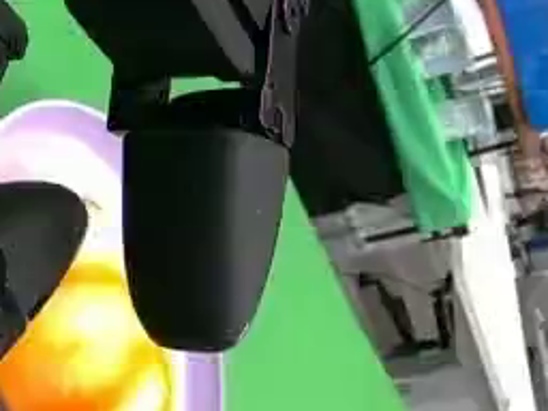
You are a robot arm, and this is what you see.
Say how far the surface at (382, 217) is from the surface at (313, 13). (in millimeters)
About 281 mm
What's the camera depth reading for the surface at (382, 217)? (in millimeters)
About 1073 mm
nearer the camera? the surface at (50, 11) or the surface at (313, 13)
The surface at (50, 11)
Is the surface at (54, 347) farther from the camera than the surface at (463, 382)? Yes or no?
No
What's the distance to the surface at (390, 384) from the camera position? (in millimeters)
About 852 mm
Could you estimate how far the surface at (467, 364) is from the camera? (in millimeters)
About 1224 mm
